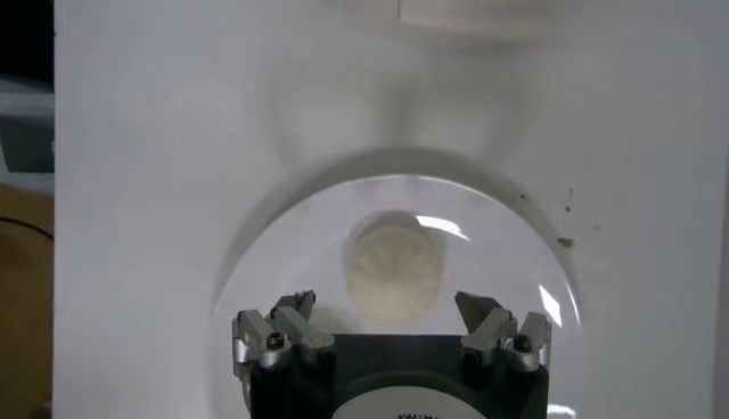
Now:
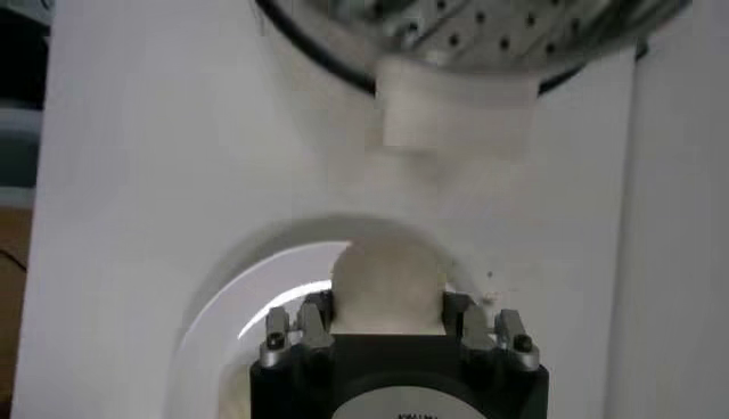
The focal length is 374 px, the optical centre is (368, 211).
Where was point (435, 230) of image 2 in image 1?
[496, 164]
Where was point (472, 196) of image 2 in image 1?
[536, 119]
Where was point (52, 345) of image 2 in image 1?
[77, 324]
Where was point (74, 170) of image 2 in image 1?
[79, 127]
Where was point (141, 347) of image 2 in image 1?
[172, 322]
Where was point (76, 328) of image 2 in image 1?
[100, 304]
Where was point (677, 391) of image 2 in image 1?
out of view
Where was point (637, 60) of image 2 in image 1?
out of view
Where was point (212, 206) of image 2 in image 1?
[234, 156]
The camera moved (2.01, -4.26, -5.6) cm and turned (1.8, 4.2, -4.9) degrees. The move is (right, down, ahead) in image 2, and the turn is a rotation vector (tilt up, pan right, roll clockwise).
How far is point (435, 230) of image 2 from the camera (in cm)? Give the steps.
Match in image 1: (496, 164)
Lens distortion: small
Without the rotation = (496, 164) rotated by (-1.8, -4.2, 4.9) degrees = (469, 186)
Shift in y = 186 - 230 = -44 px
Pixels from centre = 186 - 211 = -25 px
Depth = (focal length · move down - pixels from centre · move ahead) / shift = (374 · (-4.26) - (-25) · (-5.6)) / (-44) = (-1593.24 - 140) / (-44) = -1733.24 / (-44) = 39.4 cm
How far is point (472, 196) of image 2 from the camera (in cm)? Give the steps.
Match in image 1: (536, 119)
Lens distortion: small
Without the rotation = (536, 119) rotated by (-1.8, -4.2, 4.9) degrees = (510, 147)
Shift in y = 147 - 196 = -49 px
Pixels from centre = 147 - 211 = -64 px
Depth = (focal length · move down - pixels from centre · move ahead) / shift = (374 · (-4.26) - (-64) · (-5.6)) / (-49) = (-1593.24 - 358.4) / (-49) = -1951.64 / (-49) = 39.8 cm
